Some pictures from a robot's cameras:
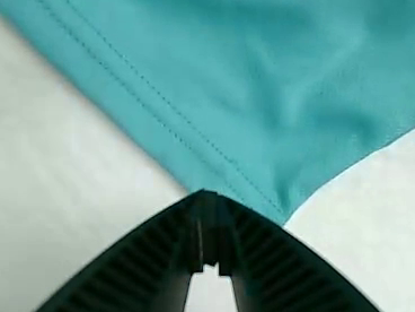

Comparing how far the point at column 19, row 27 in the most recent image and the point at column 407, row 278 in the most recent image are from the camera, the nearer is the point at column 19, row 27 in the most recent image.
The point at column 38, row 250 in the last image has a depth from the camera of 22.3 cm.
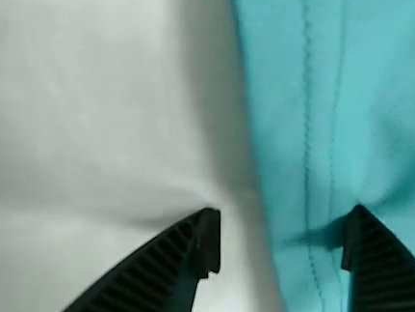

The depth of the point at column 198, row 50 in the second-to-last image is 17.6 cm.
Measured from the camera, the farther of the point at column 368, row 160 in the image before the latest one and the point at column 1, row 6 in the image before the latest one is the point at column 368, row 160 in the image before the latest one.
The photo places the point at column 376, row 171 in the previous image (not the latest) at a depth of 20.2 cm.
